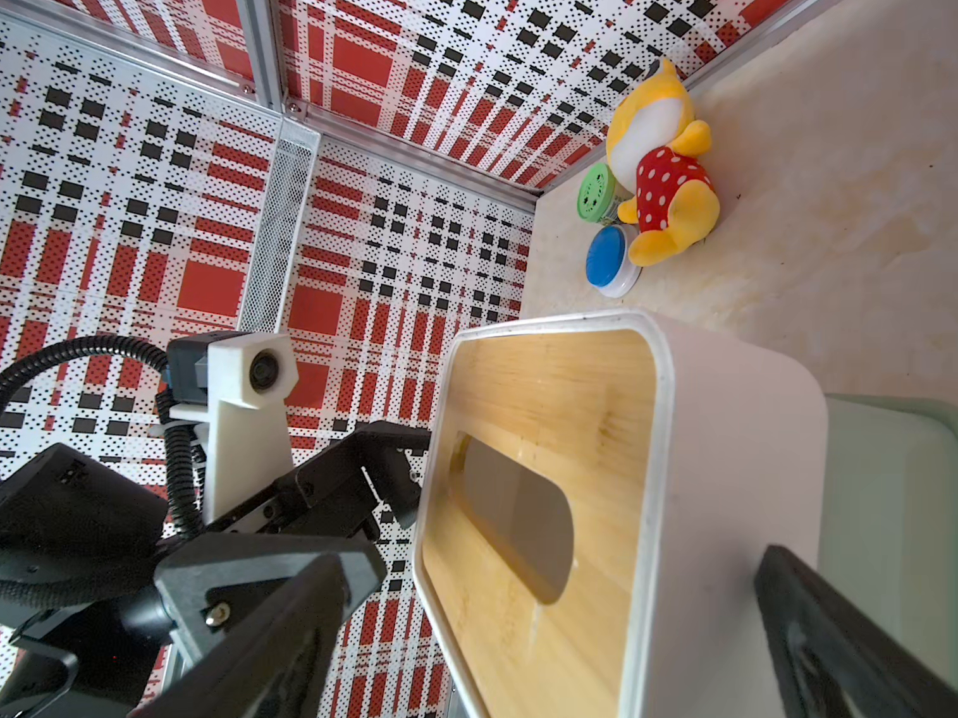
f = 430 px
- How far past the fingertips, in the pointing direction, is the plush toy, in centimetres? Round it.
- 40 cm.
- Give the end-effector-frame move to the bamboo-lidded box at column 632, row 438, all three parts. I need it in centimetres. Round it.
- Right: 2 cm; up: 3 cm; forward: 1 cm.
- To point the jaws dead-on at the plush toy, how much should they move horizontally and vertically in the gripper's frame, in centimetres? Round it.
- Right: 11 cm; up: 6 cm.
